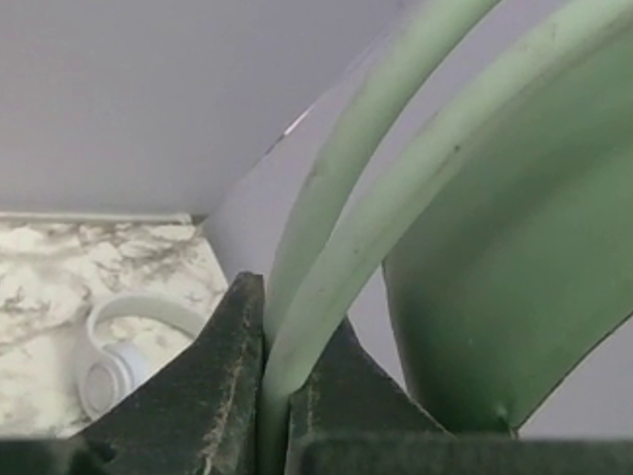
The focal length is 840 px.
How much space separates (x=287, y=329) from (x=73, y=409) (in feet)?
2.491

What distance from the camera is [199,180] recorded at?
3.440 ft

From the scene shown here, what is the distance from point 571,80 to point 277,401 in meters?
0.055

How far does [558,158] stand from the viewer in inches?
4.17

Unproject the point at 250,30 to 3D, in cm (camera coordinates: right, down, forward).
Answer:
(-6.6, -20.9, 83.9)

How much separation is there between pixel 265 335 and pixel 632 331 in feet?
2.435

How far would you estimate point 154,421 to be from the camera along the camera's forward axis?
3.29 inches

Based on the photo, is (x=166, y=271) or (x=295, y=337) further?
(x=166, y=271)

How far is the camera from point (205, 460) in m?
0.071

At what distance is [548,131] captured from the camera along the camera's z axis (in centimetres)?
10.7

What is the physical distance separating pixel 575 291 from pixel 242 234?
1.013 m

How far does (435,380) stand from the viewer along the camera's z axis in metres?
0.113

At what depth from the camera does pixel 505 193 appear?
10.9 centimetres

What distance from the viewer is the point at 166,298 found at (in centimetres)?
98.7

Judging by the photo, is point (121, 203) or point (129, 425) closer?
point (129, 425)

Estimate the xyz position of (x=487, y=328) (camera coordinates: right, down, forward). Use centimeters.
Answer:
(2.2, 1.2, 10.9)

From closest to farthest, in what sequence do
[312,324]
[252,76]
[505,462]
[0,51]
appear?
[505,462] → [312,324] → [0,51] → [252,76]

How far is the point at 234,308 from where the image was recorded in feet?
0.404

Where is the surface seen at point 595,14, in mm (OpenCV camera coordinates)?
(30, -24, 87)

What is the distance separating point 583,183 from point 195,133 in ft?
2.867

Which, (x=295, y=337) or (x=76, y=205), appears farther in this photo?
(x=76, y=205)

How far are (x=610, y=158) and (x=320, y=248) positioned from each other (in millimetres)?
37

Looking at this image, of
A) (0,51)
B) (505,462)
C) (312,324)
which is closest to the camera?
(505,462)
